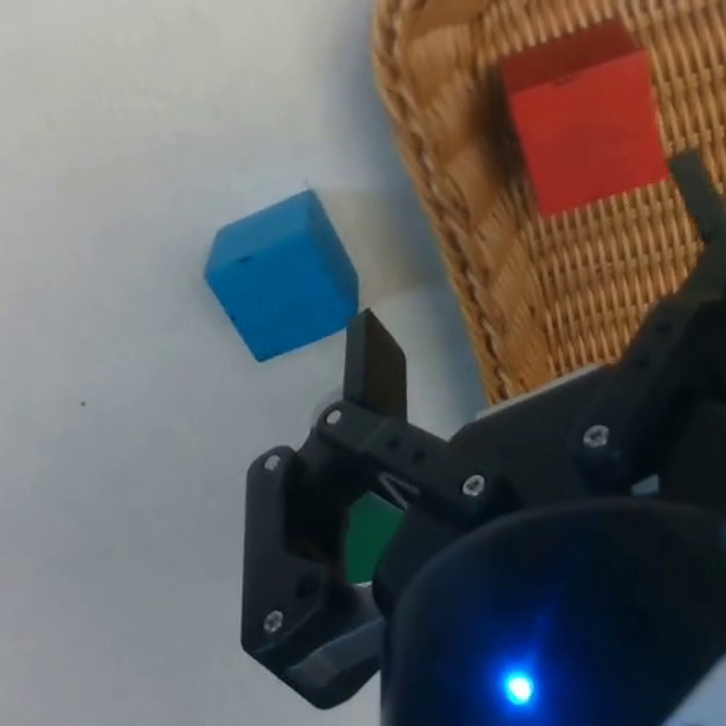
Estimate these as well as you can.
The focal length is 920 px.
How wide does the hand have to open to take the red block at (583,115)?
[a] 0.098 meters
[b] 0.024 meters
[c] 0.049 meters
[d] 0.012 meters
c
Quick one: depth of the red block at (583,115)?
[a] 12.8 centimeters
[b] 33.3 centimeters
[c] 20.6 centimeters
b
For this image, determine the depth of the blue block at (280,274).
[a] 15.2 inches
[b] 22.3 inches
a
